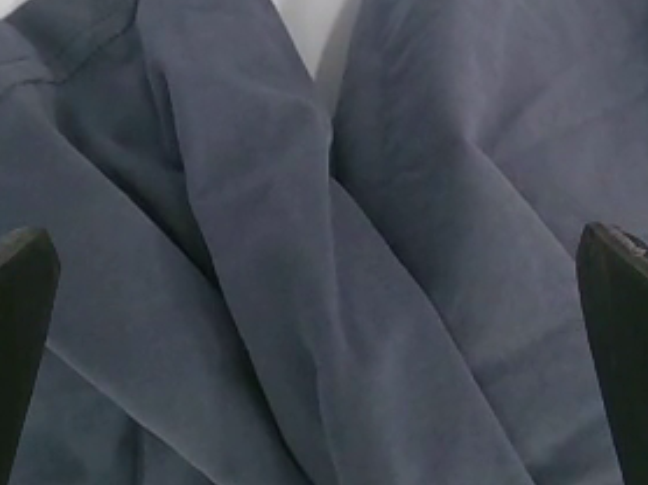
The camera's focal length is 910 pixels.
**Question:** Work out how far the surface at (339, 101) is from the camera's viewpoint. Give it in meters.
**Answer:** 0.244 m

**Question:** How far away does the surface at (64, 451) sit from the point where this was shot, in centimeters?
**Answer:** 22.2 cm

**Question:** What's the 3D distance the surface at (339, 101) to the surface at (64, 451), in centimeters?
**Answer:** 11.2 cm

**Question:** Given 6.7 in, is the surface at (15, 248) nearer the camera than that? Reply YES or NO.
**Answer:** YES

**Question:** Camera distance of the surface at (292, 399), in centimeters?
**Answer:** 19.2 cm

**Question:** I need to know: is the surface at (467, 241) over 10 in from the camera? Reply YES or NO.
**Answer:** NO

